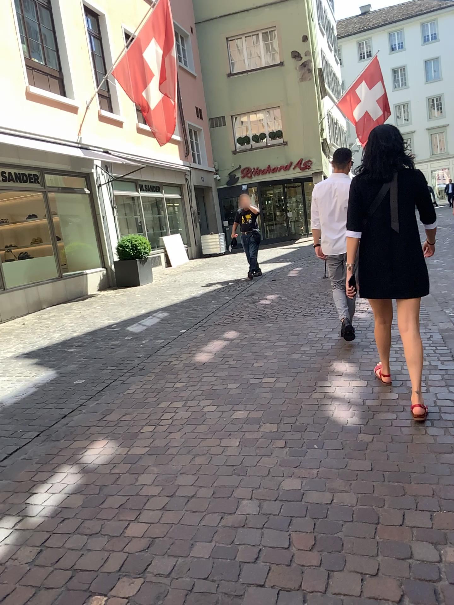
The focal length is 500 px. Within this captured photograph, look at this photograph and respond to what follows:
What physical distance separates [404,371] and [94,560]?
2.42 m

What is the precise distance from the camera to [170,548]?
2.03 metres

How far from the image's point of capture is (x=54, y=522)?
2340 mm

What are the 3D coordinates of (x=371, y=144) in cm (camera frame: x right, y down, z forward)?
(84, -91, 294)

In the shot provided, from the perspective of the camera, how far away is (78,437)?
10.9 feet

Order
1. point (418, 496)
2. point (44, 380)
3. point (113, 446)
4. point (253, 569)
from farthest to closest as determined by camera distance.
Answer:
1. point (44, 380)
2. point (113, 446)
3. point (418, 496)
4. point (253, 569)

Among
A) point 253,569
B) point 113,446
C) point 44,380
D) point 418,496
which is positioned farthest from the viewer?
point 44,380

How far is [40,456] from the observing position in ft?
10.2

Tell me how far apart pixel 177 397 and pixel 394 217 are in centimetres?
201

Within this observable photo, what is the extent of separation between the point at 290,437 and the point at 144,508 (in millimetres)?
941

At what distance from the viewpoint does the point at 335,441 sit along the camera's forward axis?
277cm

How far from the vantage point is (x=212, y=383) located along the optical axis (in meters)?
4.03

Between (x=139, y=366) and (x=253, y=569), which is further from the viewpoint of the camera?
(x=139, y=366)

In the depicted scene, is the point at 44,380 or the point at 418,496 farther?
the point at 44,380

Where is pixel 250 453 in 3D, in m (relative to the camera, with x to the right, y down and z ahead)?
(0.12, 0.83, 2.75)

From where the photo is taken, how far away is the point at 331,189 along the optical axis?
449 centimetres

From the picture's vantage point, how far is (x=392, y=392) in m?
3.41

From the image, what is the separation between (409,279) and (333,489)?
131 cm

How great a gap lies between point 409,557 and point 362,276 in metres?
1.68

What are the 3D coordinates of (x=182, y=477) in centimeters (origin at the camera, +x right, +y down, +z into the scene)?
(-23, 91, 259)

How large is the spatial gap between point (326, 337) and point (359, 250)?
1.96 meters

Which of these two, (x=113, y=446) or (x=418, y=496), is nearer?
(x=418, y=496)

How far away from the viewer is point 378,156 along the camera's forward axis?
2.90m
